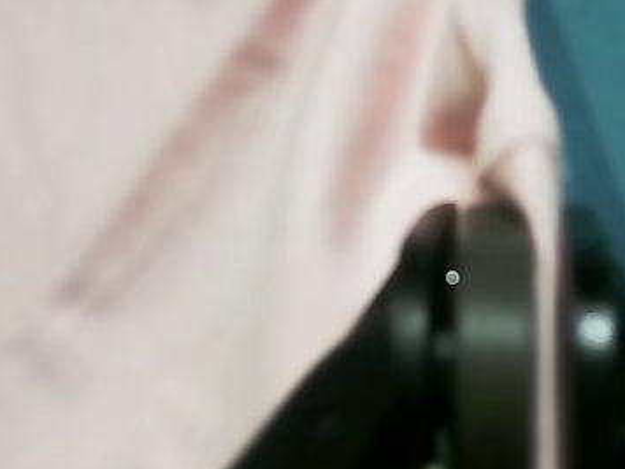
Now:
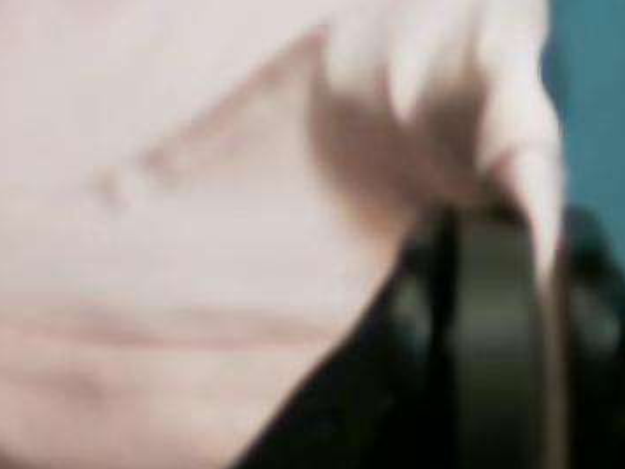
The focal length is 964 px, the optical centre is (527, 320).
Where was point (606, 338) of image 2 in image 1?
on the gripper
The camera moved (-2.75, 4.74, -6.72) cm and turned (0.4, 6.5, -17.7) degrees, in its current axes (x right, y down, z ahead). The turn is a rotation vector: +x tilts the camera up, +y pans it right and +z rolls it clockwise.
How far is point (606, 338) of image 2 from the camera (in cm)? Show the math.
Same point in image 1: it moves with the camera, so can't triangulate
Depth by eye ≈ 9.6 cm
